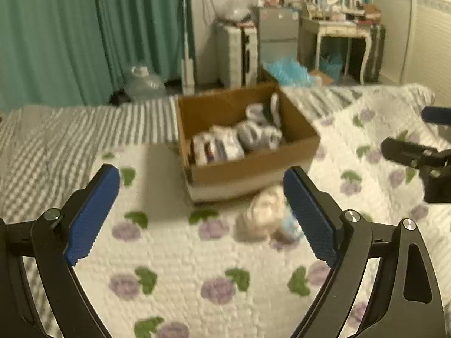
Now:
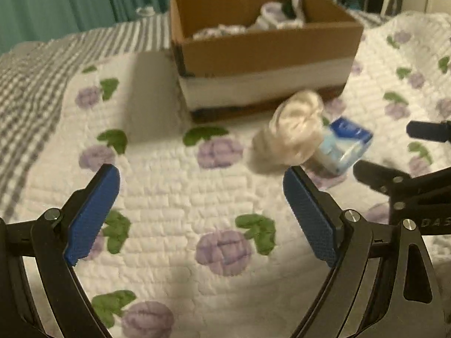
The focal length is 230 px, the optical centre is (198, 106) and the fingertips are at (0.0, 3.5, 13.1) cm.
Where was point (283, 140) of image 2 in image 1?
[256, 223]
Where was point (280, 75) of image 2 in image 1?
[256, 177]
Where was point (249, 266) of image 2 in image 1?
[233, 298]
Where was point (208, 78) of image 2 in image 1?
[207, 186]
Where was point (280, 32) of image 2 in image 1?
[257, 156]
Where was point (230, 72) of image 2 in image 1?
[222, 182]
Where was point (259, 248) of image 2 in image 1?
[239, 288]
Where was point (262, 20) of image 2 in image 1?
[246, 126]
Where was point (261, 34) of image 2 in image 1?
[244, 160]
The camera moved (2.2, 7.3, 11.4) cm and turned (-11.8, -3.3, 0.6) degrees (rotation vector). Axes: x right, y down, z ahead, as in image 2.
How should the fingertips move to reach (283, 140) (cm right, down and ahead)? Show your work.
In image 1: (256, 223)
Lens distortion: too large to triangulate
Estimated depth ≈ 20.5 cm
Right of the camera ≈ 8.1 cm
Down from the camera ≈ 3.3 cm
Offset = (right, down, depth) − fingertips = (8.1, 3.3, 20.5) − (0.0, 3.5, 13.1) = (8.1, -0.2, 7.4) cm
Between the fingers? no
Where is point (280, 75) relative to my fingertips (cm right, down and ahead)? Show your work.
In image 1: (256, 177)
Lens distortion: too large to triangulate
Estimated depth ≈ 22.5 cm
Right of the camera ≈ 8.5 cm
Down from the camera ≈ -3.2 cm
Offset = (right, down, depth) − fingertips = (8.5, -3.2, 22.5) − (0.0, 3.5, 13.1) = (8.5, -6.7, 9.4) cm
Between the fingers? no
